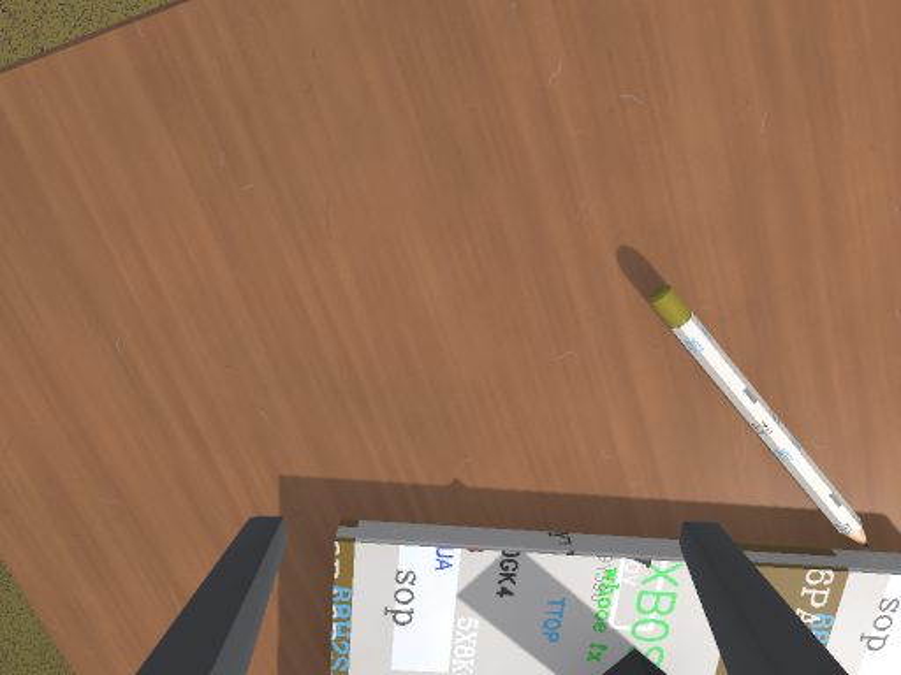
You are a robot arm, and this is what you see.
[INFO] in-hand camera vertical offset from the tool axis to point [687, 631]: Down: 3.6 inches.
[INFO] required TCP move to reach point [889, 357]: Right: 5.3 inches, up: 0.1 inches and forward: 3.2 inches.
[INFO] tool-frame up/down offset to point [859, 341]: Up: 0.3 inches.
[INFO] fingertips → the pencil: 4.5 inches.
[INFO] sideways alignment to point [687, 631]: Right: 2.9 inches.
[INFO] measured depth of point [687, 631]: 8.8 inches.
